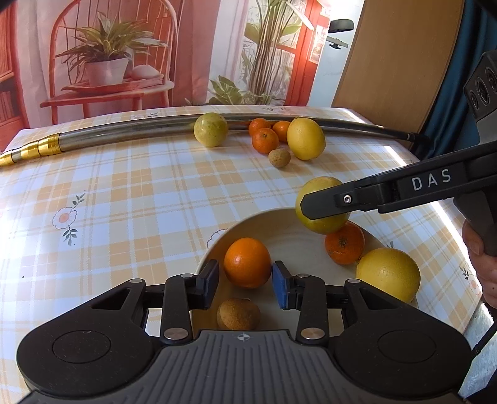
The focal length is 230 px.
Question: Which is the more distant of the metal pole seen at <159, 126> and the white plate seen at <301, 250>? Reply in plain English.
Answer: Comparing the metal pole seen at <159, 126> with the white plate seen at <301, 250>, the object at greater depth is the metal pole.

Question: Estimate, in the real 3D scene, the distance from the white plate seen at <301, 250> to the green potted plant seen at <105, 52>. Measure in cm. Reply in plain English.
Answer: The white plate seen at <301, 250> and the green potted plant seen at <105, 52> are 72.1cm apart.

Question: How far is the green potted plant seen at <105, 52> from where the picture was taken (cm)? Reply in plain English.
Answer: Seen from the camera, the green potted plant seen at <105, 52> lies at a depth of 47.0cm.

